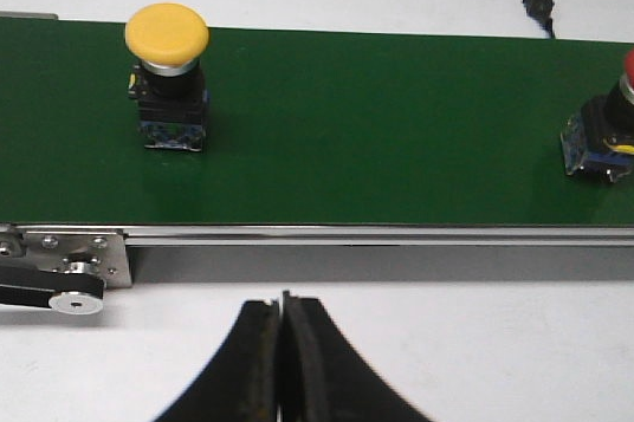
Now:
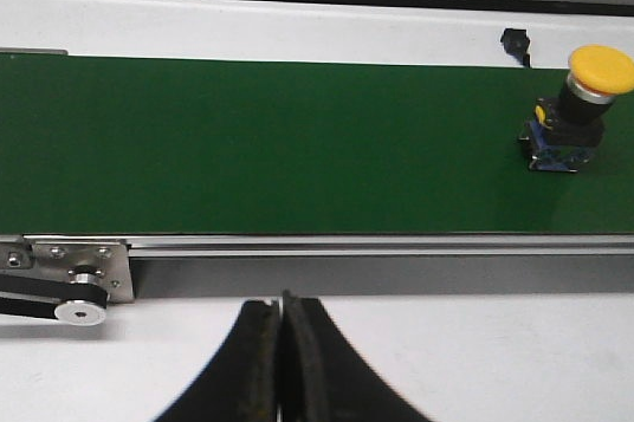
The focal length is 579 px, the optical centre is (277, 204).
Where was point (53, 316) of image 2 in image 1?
[48, 305]
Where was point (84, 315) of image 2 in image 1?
[80, 305]
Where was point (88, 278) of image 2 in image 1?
[83, 267]
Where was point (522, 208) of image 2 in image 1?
[542, 198]
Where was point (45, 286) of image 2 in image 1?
[39, 277]
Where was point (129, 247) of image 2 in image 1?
[126, 236]
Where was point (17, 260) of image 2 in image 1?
[7, 250]
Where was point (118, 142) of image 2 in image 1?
[114, 120]
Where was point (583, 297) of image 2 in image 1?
[598, 285]
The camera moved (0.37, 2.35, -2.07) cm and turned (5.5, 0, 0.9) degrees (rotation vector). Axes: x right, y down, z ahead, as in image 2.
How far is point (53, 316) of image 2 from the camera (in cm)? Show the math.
In image 1: (48, 305)
Lens distortion: small
With the camera's turn undone = (48, 305) rotated by (-5.5, 0, -0.9) degrees = (45, 367)
Parallax in y = 367 - 316 = 51 px
Pixels from centre = 367 - 204 = 163 px
Depth = (focal length * move down - pixels from centre * move ahead) / parallax = (579 * 2.35 - 163 * (-2.07)) / 51 = (1360.65 - (-337.41)) / 51 = 1698.06 / 51 = 33.3 cm
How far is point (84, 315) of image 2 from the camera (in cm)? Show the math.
In image 1: (80, 305)
Lens distortion: small
With the camera's turn undone = (80, 305) rotated by (-5.5, 0, -0.9) degrees = (78, 367)
Parallax in y = 367 - 315 = 52 px
Pixels from centre = 367 - 204 = 163 px
Depth = (focal length * move down - pixels from centre * move ahead) / parallax = (579 * 2.35 - 163 * (-2.07)) / 52 = (1360.65 - (-337.41)) / 52 = 1698.06 / 52 = 32.7 cm
